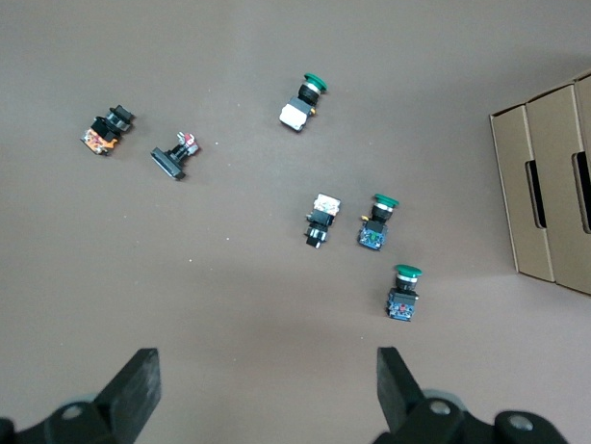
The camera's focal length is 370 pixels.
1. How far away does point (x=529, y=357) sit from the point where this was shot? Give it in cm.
56.9 centimeters
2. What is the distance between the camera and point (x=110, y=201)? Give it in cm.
57.1 centimeters
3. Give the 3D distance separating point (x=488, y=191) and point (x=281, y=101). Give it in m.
0.337 meters
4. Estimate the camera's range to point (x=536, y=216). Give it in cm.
48.7 centimeters
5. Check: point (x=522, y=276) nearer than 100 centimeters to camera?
yes
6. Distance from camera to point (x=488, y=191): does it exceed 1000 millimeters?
no
